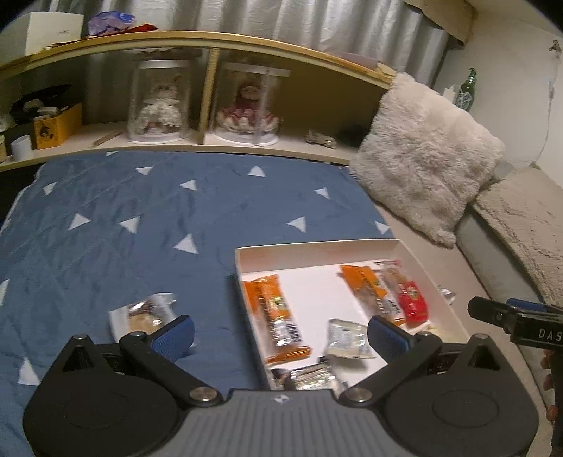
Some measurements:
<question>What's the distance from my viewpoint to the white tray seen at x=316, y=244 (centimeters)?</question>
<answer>I'd say 39.6 cm.</answer>
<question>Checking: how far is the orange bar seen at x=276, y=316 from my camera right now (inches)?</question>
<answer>Somewhere near 12.1 in.</answer>
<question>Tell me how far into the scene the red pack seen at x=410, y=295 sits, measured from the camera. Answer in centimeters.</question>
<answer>It's about 38.6 cm away.</answer>
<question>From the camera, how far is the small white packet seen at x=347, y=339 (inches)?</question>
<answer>12.3 in from the camera.</answer>
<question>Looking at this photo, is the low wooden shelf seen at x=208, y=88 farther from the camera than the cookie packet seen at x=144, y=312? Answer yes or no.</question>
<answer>yes</answer>
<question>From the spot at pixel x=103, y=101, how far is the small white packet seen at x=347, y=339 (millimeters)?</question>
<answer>Roughly 948 mm.</answer>
